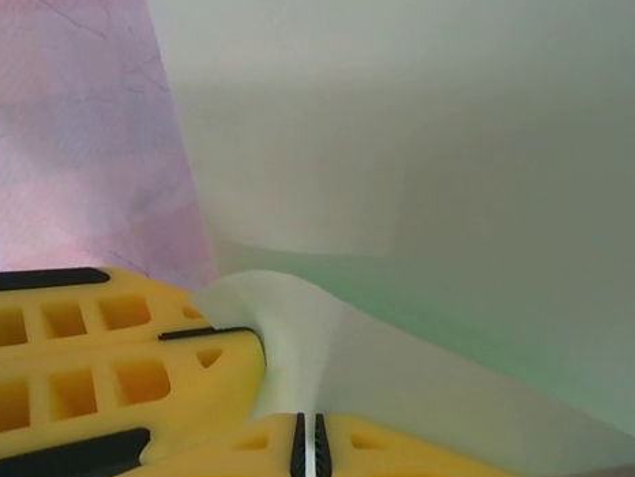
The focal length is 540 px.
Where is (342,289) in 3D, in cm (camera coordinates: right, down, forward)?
(0.5, 0.9, 9.9)

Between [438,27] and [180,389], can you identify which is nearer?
[438,27]

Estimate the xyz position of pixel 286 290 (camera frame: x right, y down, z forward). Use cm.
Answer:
(-0.6, 1.0, 10.6)

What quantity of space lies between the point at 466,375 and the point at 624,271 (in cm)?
2.5

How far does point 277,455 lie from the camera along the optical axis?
0.073m

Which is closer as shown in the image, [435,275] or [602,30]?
[602,30]

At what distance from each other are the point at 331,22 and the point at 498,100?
1.15 inches

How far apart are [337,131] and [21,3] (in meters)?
0.136

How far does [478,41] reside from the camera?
0.221 ft

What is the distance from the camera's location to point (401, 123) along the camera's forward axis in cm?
7.9

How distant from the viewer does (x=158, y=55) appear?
120 mm

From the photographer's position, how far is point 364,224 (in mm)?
90

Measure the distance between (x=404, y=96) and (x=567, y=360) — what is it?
0.042 metres

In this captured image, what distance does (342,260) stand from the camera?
97 mm

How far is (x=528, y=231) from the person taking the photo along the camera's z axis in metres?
0.070

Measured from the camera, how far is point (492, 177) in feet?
0.233

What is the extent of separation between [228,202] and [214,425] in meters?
0.046

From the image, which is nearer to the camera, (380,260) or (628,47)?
(628,47)

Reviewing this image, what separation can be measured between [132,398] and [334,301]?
4.6 centimetres

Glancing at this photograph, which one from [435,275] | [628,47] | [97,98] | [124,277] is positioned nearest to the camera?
[628,47]

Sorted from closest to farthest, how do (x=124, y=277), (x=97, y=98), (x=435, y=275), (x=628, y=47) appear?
1. (x=628, y=47)
2. (x=435, y=275)
3. (x=124, y=277)
4. (x=97, y=98)

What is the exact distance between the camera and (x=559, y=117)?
63 mm

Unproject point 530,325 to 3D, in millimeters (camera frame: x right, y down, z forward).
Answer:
(29, 12, 73)
